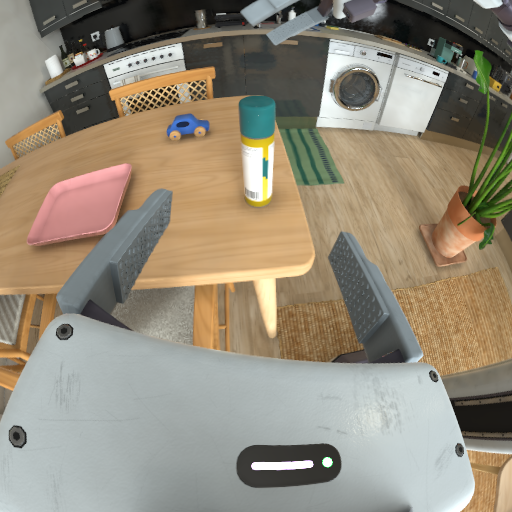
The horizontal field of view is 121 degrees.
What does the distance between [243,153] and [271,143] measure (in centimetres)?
5.0

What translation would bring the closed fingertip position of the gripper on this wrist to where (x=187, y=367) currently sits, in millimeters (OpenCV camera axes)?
(-13, 39, -104)

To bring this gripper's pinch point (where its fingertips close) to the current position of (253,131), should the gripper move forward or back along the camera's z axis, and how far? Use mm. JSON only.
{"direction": "forward", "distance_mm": 181}

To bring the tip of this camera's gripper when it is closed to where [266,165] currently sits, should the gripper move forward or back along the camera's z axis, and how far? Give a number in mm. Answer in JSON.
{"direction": "forward", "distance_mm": 244}

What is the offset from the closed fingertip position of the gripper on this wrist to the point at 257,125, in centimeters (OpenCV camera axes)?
(0.2, -17.1, 17.2)

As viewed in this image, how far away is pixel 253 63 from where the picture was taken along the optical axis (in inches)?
52.66

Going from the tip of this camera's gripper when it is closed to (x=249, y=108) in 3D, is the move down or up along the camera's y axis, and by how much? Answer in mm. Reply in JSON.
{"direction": "up", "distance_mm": 188}

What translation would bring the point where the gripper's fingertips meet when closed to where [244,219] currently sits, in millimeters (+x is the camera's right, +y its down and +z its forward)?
(-22, -52, 319)

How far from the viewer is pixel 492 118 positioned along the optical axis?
1.490m

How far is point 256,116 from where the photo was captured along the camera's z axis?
0.304 m

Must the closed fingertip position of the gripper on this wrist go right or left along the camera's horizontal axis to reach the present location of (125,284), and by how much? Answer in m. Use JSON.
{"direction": "left", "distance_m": 0.052}

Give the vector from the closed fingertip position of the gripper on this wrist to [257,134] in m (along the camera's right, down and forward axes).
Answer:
(0.002, -0.163, 0.186)

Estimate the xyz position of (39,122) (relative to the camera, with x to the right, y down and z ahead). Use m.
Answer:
(-1.131, -0.697, 0.763)

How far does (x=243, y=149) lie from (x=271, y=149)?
0.150 feet

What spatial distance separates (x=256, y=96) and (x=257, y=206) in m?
0.216

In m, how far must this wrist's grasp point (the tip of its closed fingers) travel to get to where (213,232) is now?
0.317

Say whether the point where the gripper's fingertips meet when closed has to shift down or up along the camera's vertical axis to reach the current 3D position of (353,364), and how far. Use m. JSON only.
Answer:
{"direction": "down", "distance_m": 0.046}

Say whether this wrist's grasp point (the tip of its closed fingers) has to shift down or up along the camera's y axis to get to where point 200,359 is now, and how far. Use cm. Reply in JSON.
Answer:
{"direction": "down", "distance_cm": 3.9}

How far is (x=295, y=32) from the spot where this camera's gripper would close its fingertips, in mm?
315

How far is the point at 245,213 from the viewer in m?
0.472
